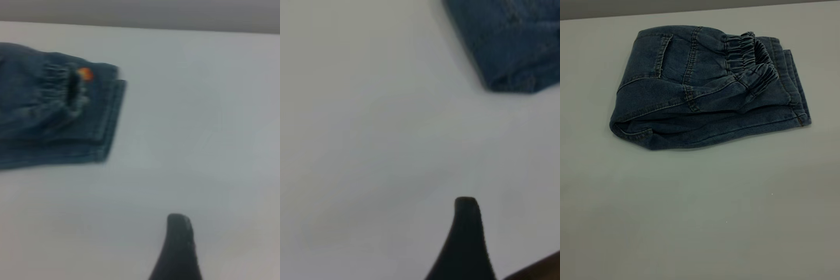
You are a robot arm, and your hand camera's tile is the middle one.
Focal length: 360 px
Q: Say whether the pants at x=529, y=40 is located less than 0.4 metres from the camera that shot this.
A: no
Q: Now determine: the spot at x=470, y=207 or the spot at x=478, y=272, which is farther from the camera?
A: For the spot at x=470, y=207 versus the spot at x=478, y=272, the deeper object is the spot at x=470, y=207.
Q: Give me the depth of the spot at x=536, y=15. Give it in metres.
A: The distance between the lens and the spot at x=536, y=15 is 0.521 metres.
